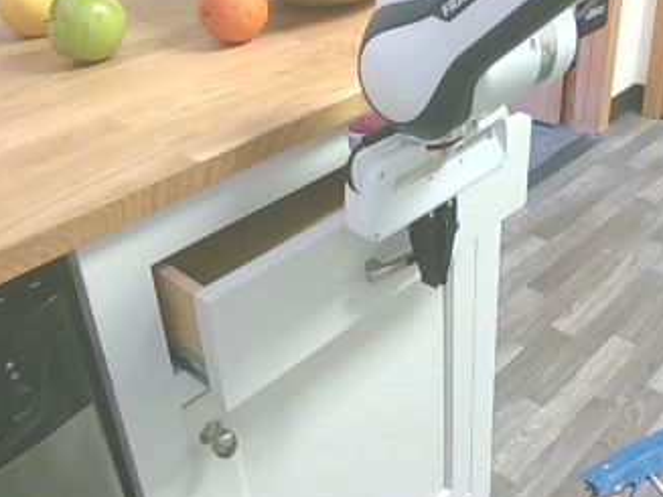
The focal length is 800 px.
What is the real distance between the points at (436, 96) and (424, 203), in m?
0.212
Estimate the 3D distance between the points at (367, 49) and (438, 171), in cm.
19.8
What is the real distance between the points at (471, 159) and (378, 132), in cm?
12.1
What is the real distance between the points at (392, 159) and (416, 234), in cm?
11.7
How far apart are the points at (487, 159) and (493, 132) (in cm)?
2.7
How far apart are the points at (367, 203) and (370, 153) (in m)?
0.043
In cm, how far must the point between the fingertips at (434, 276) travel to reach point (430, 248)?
5.0
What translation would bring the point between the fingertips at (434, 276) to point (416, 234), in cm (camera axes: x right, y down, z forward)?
-1.9, -4.6, -3.6
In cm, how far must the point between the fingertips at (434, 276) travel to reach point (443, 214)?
7.7
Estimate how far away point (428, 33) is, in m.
0.523
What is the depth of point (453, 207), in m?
0.776
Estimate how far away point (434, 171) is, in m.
0.728
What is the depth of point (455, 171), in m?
0.749
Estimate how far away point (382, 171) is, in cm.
67.5
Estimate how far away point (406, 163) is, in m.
0.695
